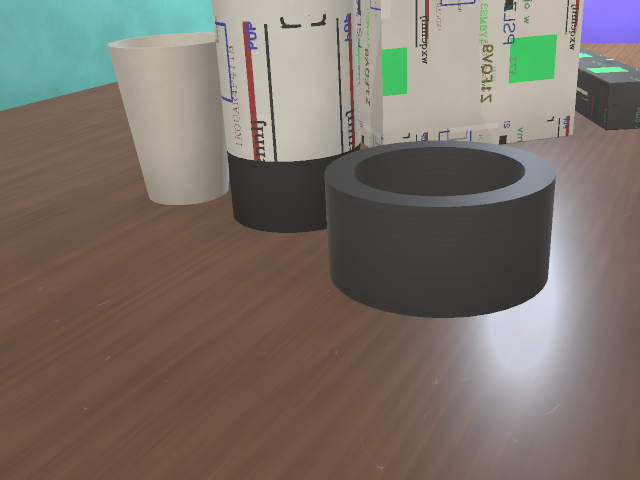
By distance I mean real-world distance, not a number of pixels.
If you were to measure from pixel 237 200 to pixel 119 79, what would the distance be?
103 millimetres

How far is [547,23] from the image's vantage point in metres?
0.511

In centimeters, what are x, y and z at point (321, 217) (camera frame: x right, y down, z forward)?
(0.1, -1.2, 39.0)

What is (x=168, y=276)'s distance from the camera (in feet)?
1.134

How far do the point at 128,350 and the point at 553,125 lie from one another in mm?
382

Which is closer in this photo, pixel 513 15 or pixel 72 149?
pixel 513 15

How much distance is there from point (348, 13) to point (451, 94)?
0.165 m

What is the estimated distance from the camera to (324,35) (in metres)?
0.357

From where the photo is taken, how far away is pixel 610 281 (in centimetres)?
31.7

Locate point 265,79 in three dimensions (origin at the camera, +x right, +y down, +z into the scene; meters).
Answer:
(-0.027, -0.080, 0.361)

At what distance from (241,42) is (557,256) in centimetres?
18.6

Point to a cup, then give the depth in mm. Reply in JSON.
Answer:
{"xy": [175, 114], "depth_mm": 416}

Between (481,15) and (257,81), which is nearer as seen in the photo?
(257,81)

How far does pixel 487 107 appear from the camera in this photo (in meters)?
0.522

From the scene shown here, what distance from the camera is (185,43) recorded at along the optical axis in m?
0.463

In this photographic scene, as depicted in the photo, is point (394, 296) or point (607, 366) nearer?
point (607, 366)

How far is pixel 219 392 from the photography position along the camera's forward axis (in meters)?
0.252

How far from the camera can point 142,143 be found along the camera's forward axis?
43.2 cm
